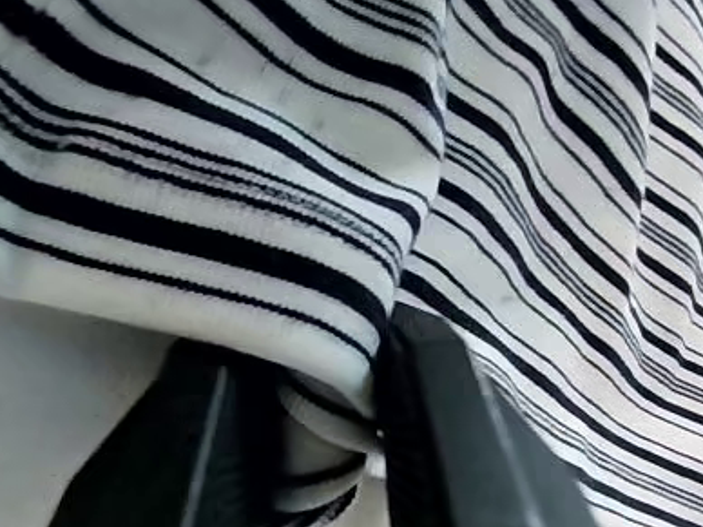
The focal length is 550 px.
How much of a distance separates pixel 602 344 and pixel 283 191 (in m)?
0.116

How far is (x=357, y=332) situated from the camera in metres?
0.070

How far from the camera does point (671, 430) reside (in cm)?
18.3

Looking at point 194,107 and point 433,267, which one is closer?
point 194,107

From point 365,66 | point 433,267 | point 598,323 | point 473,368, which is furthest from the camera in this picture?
point 598,323

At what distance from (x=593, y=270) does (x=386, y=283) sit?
90 millimetres

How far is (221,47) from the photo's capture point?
7.9 centimetres

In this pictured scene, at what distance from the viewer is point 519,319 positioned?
0.438 ft

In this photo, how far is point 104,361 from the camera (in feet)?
0.244

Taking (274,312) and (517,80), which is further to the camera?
(517,80)

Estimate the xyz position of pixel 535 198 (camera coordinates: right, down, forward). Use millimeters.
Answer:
(43, -15, 133)

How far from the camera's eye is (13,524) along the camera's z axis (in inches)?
3.18

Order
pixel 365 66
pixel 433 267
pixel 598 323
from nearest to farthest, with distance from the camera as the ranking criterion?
pixel 365 66 < pixel 433 267 < pixel 598 323

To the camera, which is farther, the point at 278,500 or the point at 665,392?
the point at 665,392

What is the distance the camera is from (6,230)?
0.224 feet

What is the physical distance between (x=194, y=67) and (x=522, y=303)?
0.093m

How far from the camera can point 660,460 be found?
181 mm

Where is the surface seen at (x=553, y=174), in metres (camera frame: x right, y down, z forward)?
(0.048, -0.021, 0.135)

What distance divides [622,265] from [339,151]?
0.325 feet

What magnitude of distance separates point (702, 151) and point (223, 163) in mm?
175

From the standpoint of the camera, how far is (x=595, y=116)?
13.7 cm

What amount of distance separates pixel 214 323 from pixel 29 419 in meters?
0.034

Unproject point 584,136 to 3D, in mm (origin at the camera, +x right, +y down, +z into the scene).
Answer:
(56, -30, 137)
